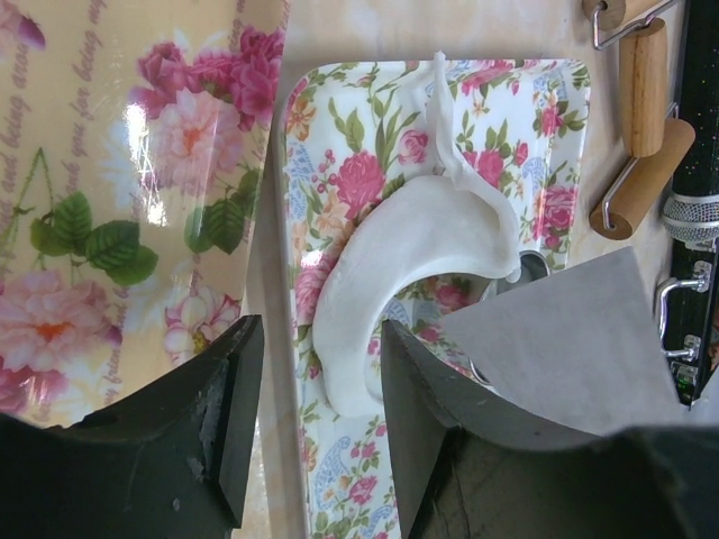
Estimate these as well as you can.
lateral offset of the floral tray seen at 351,151 from the gripper fingers?
right by 13 mm
how much to nudge the hand left or right for the brown wooden handle seen at 645,182
right by 230 mm
Robot self-check: advance 410 mm in gripper direction; still short of the brown wooden handle seen at 645,182? (yes/no)
no
Forward gap along the tool axis between gripper tips and the floral tray seen at 351,151?
82 mm
